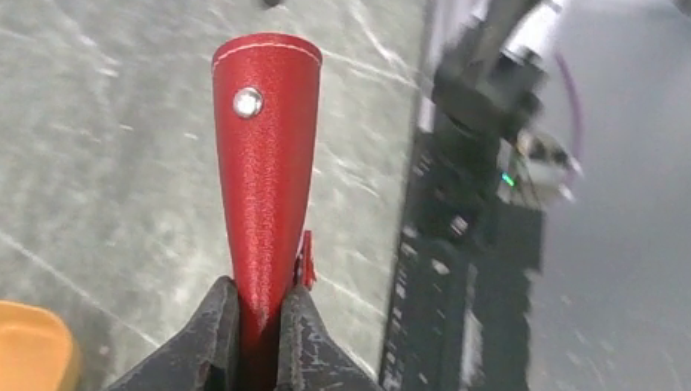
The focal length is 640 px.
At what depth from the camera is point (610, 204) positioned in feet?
2.034

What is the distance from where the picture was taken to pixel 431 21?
72.5 centimetres

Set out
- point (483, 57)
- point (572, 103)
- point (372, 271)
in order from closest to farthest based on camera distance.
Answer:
point (483, 57), point (372, 271), point (572, 103)

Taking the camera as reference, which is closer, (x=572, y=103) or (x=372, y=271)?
(x=372, y=271)

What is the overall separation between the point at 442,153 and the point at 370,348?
0.195 meters

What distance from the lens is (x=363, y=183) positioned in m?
0.614

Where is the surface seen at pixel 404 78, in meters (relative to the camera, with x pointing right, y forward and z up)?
(0.061, 0.686, 0.123)

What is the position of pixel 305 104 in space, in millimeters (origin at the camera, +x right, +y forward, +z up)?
(-9, 140, 20)

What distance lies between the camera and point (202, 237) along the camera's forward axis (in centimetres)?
57.2

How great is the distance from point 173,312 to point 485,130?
300 mm

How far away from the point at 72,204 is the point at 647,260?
20.68 inches

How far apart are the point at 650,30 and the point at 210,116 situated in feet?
1.631

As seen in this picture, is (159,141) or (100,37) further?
(100,37)

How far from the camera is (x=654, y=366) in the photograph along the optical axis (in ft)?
1.772

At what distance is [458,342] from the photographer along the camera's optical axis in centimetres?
53.7

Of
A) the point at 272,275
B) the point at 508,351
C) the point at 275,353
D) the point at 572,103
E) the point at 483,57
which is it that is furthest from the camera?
the point at 572,103

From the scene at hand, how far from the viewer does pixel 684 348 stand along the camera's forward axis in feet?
1.807

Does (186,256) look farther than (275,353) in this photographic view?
Yes

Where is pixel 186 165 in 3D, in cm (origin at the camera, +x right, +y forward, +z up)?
(-15.4, 61.0, 2.8)

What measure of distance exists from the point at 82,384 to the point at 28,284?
10.6cm

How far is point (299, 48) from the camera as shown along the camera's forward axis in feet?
0.459

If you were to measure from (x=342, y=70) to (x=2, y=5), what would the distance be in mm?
394

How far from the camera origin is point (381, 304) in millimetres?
552
